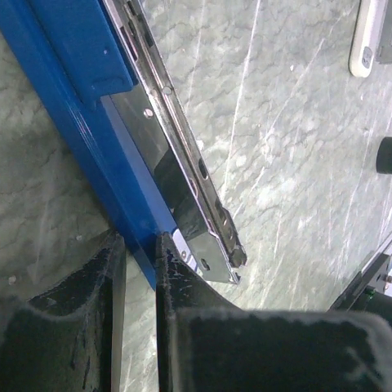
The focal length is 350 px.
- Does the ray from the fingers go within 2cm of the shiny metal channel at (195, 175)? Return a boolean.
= false
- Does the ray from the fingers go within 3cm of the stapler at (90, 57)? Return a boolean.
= false
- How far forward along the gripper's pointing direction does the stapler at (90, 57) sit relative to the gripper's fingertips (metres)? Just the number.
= 0.016
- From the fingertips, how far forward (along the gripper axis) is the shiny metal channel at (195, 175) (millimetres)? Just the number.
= 9
